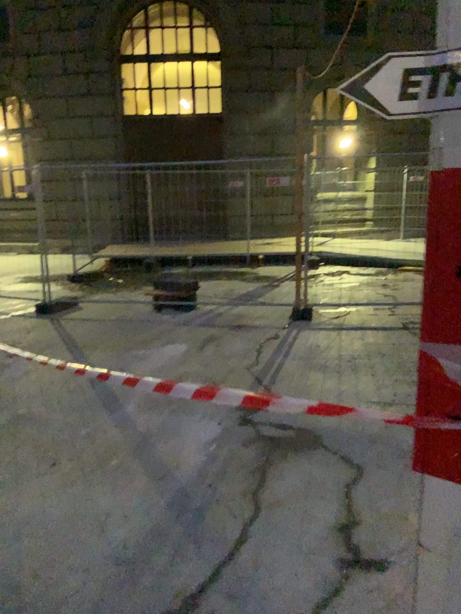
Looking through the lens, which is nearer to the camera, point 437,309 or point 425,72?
point 425,72

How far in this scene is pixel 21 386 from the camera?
14.1ft

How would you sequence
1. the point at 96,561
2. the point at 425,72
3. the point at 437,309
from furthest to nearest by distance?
the point at 96,561 > the point at 437,309 > the point at 425,72

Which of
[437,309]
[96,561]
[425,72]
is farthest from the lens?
[96,561]

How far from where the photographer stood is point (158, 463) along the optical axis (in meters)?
2.96

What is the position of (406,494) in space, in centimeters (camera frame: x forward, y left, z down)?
(247, -85, 94)

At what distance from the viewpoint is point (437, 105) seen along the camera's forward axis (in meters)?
0.74

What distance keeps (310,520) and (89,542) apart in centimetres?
101

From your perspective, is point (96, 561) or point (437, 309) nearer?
point (437, 309)

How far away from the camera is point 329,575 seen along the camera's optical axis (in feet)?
6.70

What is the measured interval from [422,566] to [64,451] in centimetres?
264

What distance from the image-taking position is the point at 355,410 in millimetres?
3611

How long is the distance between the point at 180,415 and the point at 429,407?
2984 mm

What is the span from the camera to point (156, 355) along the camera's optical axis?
16.1 ft

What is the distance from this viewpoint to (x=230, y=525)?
2.37 m

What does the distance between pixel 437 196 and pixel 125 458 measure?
8.81 feet

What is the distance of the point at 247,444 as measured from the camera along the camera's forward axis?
10.4 ft

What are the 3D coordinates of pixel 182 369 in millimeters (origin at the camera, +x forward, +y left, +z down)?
(4582, 422, 621)

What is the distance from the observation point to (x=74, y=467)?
292 cm

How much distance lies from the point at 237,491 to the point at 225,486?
0.26ft

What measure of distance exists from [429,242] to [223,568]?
1.79m

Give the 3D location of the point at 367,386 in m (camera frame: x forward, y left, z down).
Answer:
(4.14, -1.12, 0.70)
